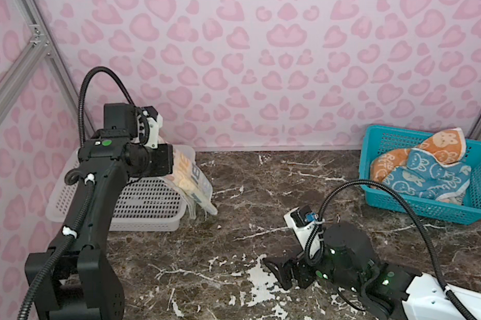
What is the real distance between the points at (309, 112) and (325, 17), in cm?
29.3
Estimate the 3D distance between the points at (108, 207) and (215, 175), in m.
0.606
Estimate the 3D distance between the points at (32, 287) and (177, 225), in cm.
61.2
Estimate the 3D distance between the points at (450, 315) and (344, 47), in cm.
71.9
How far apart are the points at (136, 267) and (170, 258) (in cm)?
8.4
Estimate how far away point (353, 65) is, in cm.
104.5
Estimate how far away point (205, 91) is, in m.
1.107
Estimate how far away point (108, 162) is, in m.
0.609
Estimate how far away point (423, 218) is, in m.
1.054
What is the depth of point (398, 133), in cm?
114.8
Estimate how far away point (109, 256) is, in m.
0.997
